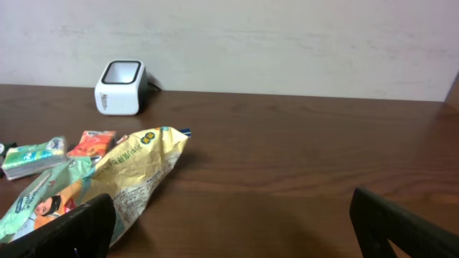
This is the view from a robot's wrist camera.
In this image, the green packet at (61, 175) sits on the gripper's left.
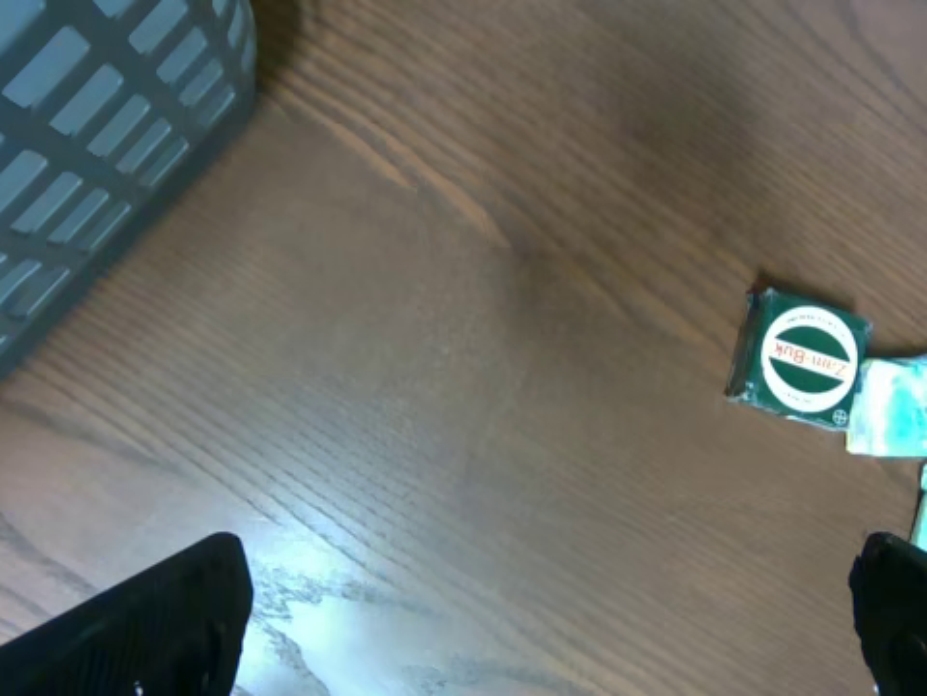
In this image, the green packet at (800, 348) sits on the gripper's right.
